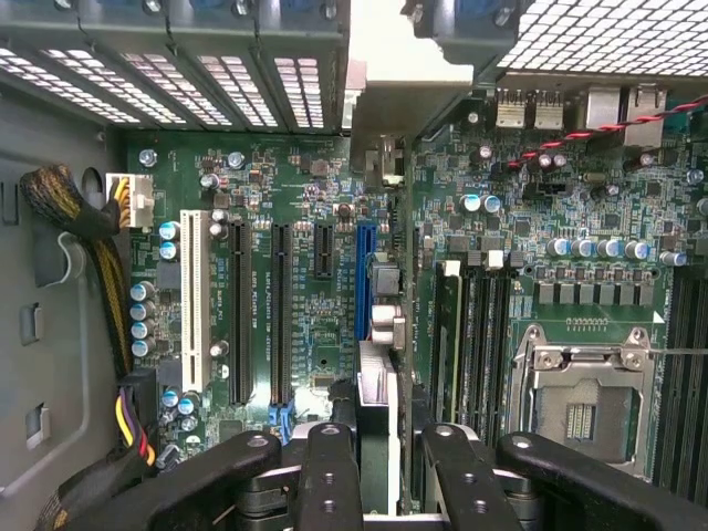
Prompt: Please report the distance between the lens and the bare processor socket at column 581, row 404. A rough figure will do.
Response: About 0.22 metres

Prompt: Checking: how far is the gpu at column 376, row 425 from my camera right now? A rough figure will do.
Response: About 0.13 metres

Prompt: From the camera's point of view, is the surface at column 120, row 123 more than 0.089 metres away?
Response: Yes

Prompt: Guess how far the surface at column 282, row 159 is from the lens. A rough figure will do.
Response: About 0.21 metres

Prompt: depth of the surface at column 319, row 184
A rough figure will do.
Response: About 0.21 metres

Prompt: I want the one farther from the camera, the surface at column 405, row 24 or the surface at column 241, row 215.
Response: The surface at column 241, row 215

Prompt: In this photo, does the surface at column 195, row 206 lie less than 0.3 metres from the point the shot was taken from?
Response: Yes

